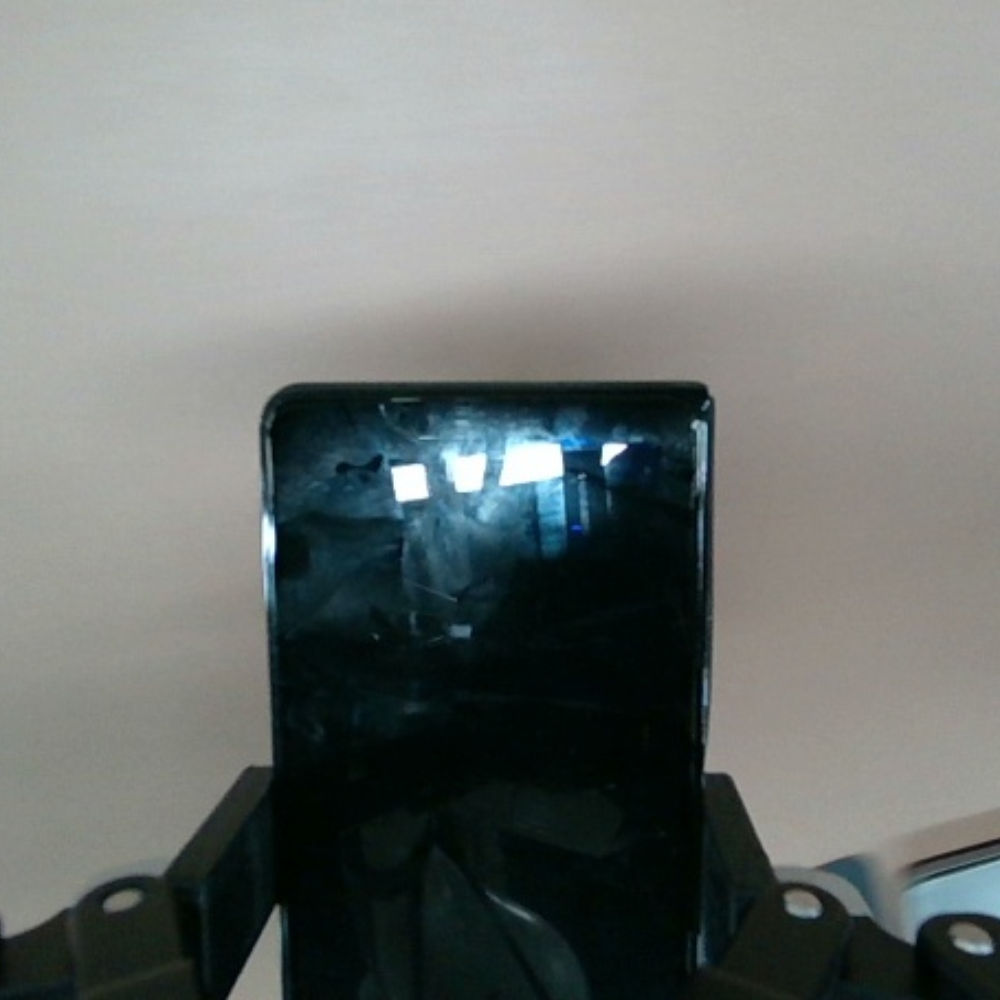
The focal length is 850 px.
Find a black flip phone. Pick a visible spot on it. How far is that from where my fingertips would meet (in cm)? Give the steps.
Where the fingertips would meet: pixel (487, 804), depth ≈ 16.4 cm
Black flip phone: pixel (486, 550), depth ≈ 13.4 cm
Ahead = object depth - fingertip depth = 13.4 - 16.4 = -3.0 cm
Right of the fingertips ≈ 0.2 cm
Down from the fingertips ≈ -5.2 cm
Distance = sqrt(ahead^2 + right^2 + down^2) = sqrt((-3.0)^2 + 0.2^2 + (-5.2)^2) = 6.0 cm
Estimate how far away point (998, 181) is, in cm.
29.9
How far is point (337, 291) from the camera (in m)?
0.288
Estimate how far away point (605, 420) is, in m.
0.131
